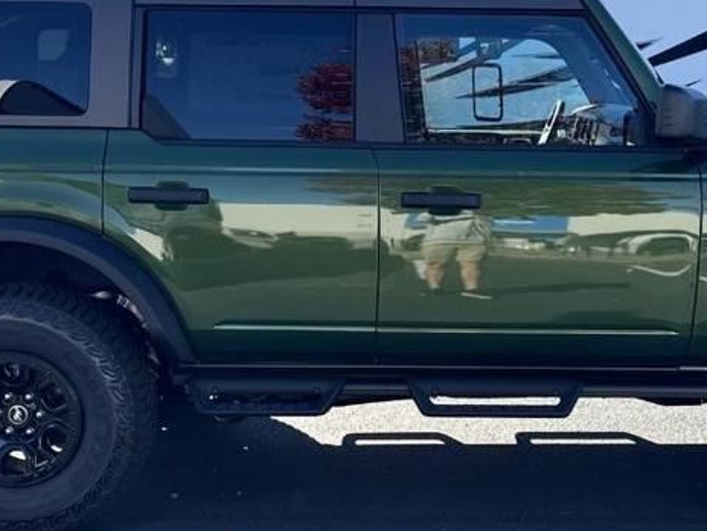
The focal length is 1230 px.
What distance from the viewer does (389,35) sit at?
4.47m

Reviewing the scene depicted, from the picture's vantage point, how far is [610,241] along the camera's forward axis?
4341 mm

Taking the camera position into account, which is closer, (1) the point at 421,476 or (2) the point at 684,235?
(2) the point at 684,235

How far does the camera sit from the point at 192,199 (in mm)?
4394

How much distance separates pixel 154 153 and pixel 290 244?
58 cm

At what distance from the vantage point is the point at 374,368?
4628 mm

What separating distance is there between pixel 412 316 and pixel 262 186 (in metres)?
0.71

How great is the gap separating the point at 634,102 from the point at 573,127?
259 mm

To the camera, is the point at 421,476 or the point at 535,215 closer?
the point at 535,215

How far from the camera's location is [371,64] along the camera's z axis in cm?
447

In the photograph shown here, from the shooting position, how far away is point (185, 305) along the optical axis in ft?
14.7

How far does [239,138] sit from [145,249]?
1.71 ft

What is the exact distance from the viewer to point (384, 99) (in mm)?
4458

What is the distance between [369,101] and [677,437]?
2.40 metres

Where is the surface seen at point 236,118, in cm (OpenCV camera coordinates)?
(-42, -53, 449)

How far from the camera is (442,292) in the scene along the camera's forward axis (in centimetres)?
442

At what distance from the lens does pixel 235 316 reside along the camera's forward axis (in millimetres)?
4506

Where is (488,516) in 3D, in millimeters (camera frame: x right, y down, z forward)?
(522, 970, 4713)

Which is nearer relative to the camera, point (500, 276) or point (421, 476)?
point (500, 276)

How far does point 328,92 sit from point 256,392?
1.13 m

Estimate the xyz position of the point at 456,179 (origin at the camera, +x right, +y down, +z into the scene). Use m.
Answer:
(0.37, -0.31, 4.35)
